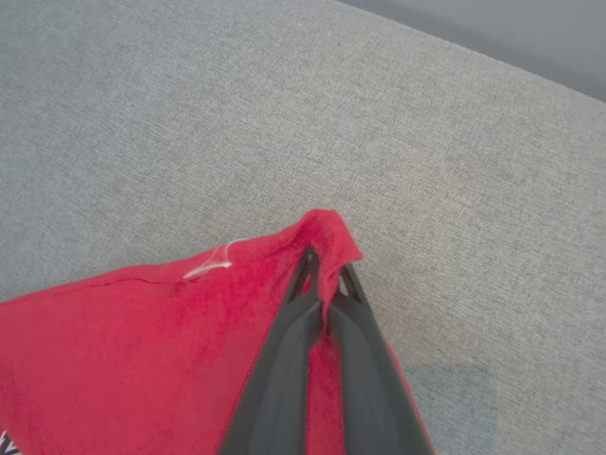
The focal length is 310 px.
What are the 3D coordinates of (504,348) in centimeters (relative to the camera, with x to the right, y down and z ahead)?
(10.6, 6.4, 15.7)

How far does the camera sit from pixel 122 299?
0.556 feet

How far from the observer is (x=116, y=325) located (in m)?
0.17

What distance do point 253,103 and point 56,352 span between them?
18.4 centimetres

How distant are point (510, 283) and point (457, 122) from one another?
0.329ft

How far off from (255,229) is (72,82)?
17.9cm

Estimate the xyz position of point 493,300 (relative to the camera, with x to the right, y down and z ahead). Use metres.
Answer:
(0.103, 0.039, 0.162)

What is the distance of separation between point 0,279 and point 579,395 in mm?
349

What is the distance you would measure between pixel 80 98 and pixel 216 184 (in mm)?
125

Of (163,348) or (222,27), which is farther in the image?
(222,27)

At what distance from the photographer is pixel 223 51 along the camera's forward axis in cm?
21.3

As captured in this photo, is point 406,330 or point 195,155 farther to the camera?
point 195,155

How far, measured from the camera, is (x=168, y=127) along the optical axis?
0.668 ft

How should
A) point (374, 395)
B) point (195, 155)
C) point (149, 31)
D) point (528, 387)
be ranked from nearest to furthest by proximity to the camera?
point (374, 395)
point (528, 387)
point (195, 155)
point (149, 31)

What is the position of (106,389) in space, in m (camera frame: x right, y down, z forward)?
(-0.102, 0.085, 0.161)

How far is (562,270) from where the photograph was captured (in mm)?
162

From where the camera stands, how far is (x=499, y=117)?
187mm

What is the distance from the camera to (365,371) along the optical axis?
0.06 metres

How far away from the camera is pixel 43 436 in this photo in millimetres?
161

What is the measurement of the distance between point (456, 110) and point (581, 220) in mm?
96

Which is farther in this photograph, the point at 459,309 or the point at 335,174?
the point at 335,174

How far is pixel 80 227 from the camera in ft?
0.65

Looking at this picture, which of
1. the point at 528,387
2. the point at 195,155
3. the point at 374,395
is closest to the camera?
the point at 374,395
